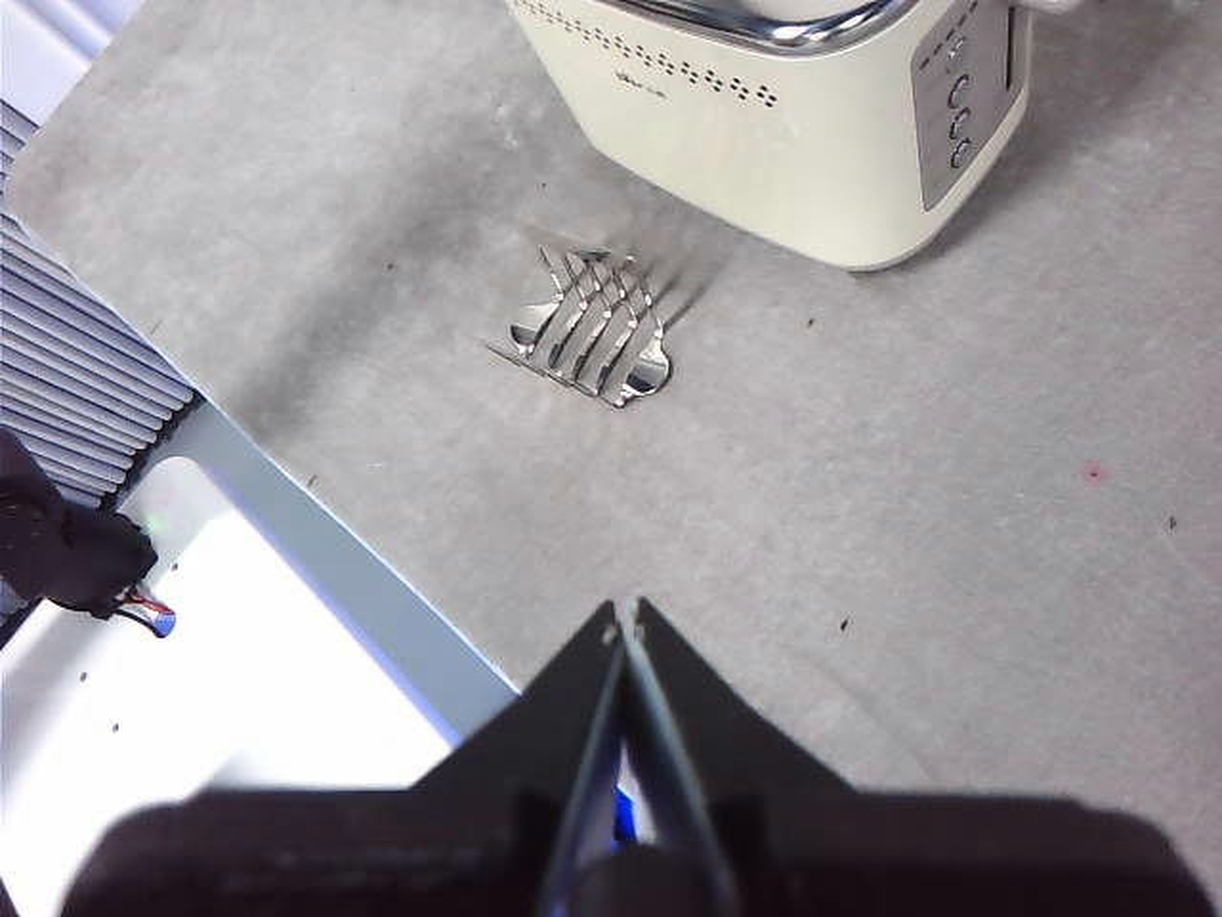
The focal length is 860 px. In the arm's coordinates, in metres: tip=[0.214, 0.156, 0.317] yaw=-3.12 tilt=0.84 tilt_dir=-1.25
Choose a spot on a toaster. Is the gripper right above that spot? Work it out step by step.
Toaster: at (829, 125)
Where the gripper would land: (830, 792)
Offset right in the image ≈ 0.033 m
Offset up in the image ≈ 0.242 m
Image right, in the arm's axes = (cos(yaw), sin(yaw)) = (cos(-3.12), sin(-3.12)) = (-1.000, -0.022)
Image up, in the arm's axes = (-sin(yaw), cos(yaw)) = (0.022, -1.000)
Move = offset right · image right + offset up · image up = 0.033 · (-1.000, -0.022) + 0.242 · (0.022, -1.000) = (-0.028, -0.243) m
Target = tip + move = (0.214, 0.156) + (-0.028, -0.243) = (0.186, -0.087) m
Length of the move = √((-0.028)² + (-0.243)²) = 0.245 m
Lined up (within 0.02 m)? 0.245 ≥ 0.02, so no
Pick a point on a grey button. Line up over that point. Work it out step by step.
Grey button: at (961, 86)
Where the gripper would land: (830, 792)
Offset right in the image ≈ 0.088 m
Offset up in the image ≈ 0.269 m
Image right, in the arm's axes = (cos(yaw), sin(yaw)) = (cos(-3.12), sin(-3.12)) = (-1.000, -0.022)
Image up, in the arm's axes = (-sin(yaw), cos(yaw)) = (0.022, -1.000)
Move = offset right · image right + offset up · image up = 0.088 · (-1.000, -0.022) + 0.269 · (0.022, -1.000) = (-0.082, -0.271) m
Target = tip + move = (0.214, 0.156) + (-0.082, -0.271) = (0.132, -0.115) m
Length of the move = √((-0.082)² + (-0.271)²) = 0.283 m
Lined up before the move (within 0.02 m)? 0.283 ≥ 0.02, so no
